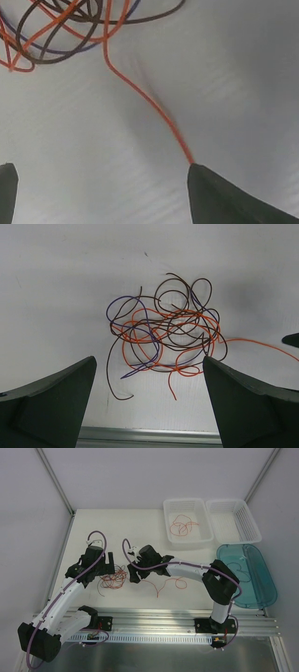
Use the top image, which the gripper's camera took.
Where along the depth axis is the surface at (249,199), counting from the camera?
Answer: Somewhere near 112 millimeters.
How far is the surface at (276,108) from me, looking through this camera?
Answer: It's about 200 millimeters away.
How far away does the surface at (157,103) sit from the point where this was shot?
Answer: That's 212 millimeters.
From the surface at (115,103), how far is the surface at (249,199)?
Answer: Straight line: 119 millimeters.
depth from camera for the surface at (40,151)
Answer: Roughly 230 millimeters.
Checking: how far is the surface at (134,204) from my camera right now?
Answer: Around 219 millimeters.
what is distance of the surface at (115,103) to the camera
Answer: About 217 millimeters from the camera.
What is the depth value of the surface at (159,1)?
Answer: 208 millimeters from the camera.
